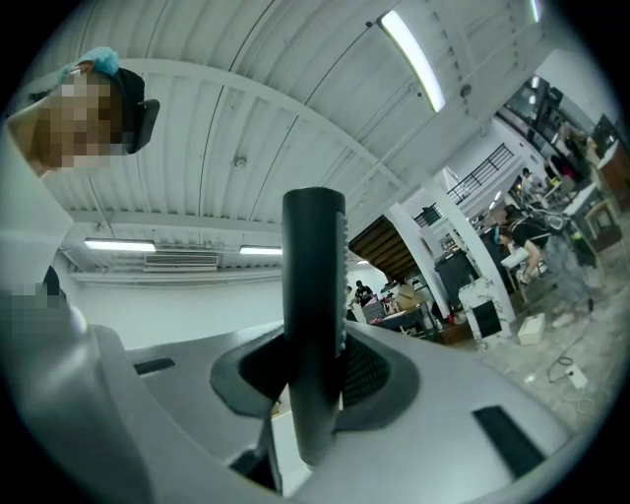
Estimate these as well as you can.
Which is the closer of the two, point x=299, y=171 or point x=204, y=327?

It's point x=299, y=171.

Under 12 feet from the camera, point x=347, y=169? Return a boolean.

True

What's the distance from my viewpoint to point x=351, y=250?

Roughly 12.7 feet.

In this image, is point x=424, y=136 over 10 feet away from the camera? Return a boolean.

False

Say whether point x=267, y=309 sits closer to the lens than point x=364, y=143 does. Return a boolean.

False

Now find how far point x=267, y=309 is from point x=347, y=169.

Around 10.2 feet.

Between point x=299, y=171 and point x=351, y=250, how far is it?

Around 8.7 feet, point to point.

